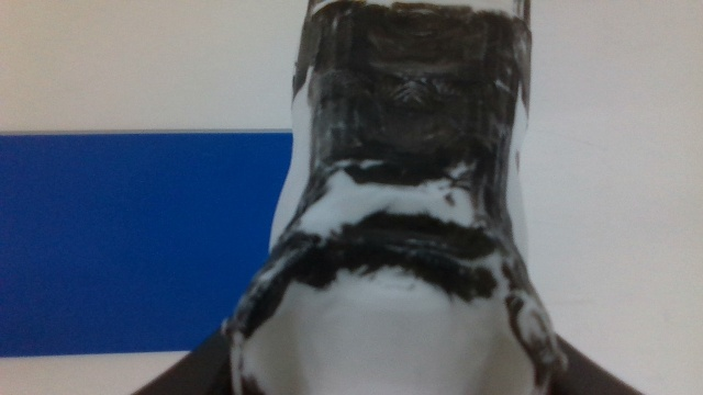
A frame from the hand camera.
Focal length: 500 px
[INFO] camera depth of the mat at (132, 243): 0.230 m
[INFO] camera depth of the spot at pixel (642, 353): 0.242 m
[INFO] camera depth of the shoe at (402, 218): 0.085 m
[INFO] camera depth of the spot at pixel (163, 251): 0.231 m
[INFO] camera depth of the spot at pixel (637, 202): 0.240 m
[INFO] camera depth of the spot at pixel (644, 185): 0.240 m
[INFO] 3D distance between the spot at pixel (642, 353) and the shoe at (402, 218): 0.217 m
